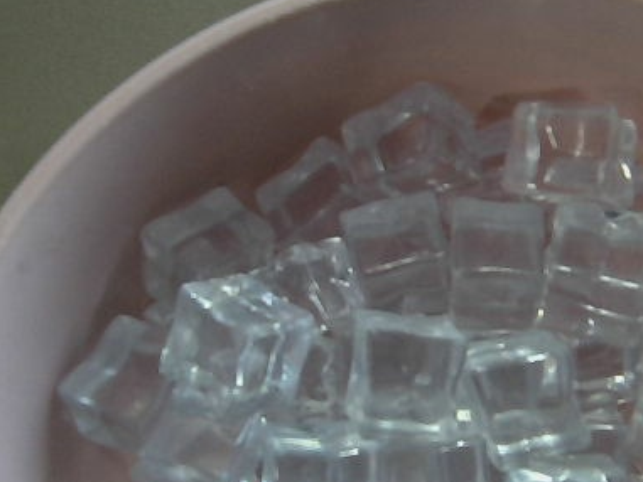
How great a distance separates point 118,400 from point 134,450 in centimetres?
1.2

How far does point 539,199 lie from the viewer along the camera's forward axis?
0.17 metres

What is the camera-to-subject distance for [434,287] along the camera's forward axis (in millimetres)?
173

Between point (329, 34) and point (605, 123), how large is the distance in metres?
0.07

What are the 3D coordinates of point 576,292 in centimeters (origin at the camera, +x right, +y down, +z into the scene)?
(5.6, 1.1, 17.1)

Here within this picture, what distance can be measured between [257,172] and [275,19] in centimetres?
5.7

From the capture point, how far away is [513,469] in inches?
6.54

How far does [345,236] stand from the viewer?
0.584 feet

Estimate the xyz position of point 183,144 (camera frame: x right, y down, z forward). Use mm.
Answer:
(-27, -19, 155)

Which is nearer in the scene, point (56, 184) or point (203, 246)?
point (56, 184)

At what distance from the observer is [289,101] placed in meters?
0.16

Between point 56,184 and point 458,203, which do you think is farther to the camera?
point 458,203

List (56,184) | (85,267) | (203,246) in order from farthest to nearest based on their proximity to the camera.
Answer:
(203,246), (85,267), (56,184)

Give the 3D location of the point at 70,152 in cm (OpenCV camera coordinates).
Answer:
(-4.1, -1.5, 13.0)

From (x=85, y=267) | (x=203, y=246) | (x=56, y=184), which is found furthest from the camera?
(x=203, y=246)

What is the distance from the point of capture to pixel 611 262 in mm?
170

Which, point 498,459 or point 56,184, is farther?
point 498,459

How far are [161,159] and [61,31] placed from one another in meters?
0.10

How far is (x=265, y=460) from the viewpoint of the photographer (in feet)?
0.55

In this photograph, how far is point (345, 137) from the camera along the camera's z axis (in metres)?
0.18

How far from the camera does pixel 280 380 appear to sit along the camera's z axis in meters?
0.17

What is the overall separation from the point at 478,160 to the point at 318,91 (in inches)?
1.57

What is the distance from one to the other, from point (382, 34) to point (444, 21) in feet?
0.04
